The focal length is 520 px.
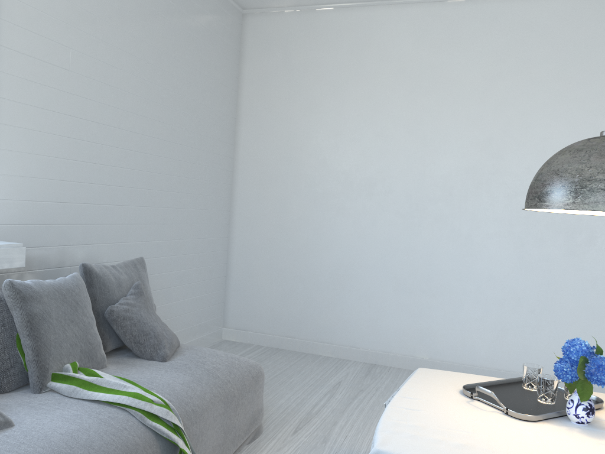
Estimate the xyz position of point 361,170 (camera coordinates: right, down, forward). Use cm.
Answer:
(61, -68, 541)

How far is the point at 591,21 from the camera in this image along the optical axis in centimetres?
470

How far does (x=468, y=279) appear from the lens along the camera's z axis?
5.09 m

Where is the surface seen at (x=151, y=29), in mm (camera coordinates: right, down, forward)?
(-1245, -1704, 4321)

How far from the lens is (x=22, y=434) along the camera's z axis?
2115 mm

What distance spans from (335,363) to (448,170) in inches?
87.8

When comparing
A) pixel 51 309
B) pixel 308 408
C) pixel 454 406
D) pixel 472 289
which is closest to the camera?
pixel 454 406

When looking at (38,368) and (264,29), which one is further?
(264,29)

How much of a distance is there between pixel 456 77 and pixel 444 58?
0.75ft

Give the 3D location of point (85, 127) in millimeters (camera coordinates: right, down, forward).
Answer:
(-1537, -768, 3707)

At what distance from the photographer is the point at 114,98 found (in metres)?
3.97

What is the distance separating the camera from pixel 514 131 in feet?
16.2

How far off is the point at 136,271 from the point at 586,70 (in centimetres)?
425

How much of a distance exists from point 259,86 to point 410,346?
321cm

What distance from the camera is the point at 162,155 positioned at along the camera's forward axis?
461cm

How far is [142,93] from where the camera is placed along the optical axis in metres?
4.28

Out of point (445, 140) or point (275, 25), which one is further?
point (275, 25)

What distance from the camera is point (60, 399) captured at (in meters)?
2.53

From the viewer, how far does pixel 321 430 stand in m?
3.66

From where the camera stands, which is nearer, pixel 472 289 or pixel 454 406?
pixel 454 406

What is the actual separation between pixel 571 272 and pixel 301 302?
2.65 metres

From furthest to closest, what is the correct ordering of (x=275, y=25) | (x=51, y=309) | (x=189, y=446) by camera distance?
(x=275, y=25)
(x=51, y=309)
(x=189, y=446)

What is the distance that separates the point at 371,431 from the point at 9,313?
2.44 m
